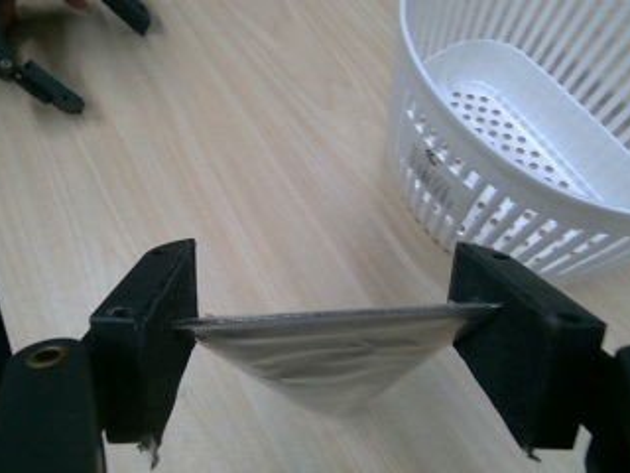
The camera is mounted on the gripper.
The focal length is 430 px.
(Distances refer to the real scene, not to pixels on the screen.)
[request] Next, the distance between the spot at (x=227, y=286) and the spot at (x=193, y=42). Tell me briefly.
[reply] 0.193 m or so.
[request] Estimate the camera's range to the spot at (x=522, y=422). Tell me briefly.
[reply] Roughly 0.078 m from the viewpoint.
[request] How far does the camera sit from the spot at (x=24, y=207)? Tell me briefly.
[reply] Depth: 0.261 m.
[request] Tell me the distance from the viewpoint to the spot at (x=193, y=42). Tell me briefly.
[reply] Approximately 0.313 m.
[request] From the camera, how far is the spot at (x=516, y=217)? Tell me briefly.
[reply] Estimated at 0.170 m.
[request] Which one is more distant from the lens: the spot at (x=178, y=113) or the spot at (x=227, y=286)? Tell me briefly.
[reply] The spot at (x=178, y=113) is deeper.
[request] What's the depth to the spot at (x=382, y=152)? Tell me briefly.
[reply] The depth is 0.270 m.
